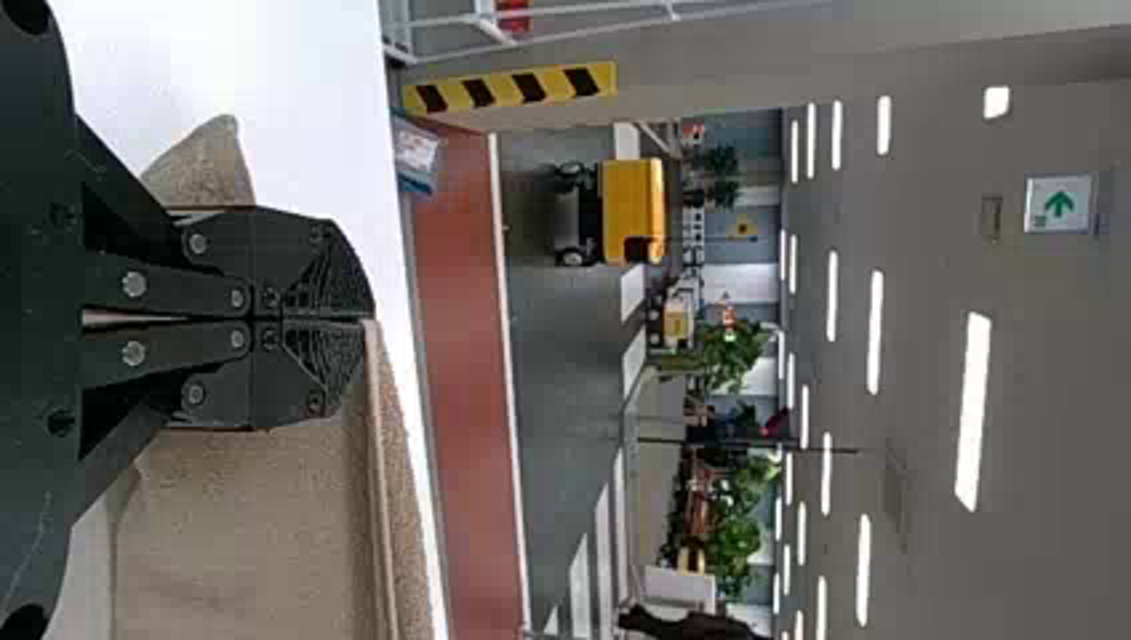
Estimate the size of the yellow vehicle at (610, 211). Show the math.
Physical size ~ 70.3 cm
Edges: (610, 161), (610, 262)
Size in the image = 262 - 161 = 101 px
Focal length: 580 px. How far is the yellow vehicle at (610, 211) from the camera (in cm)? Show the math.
Depth = focal length * physical size / size in the image = 580 * 70.3 / 101 = 403.7 cm
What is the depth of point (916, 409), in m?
4.693
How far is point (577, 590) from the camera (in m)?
4.669
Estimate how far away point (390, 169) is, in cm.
61.4
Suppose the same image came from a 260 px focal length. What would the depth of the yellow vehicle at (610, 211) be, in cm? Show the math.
Depth = focal length * physical size / size in the image = 260 * 70.3 / 101 = 181.0 cm
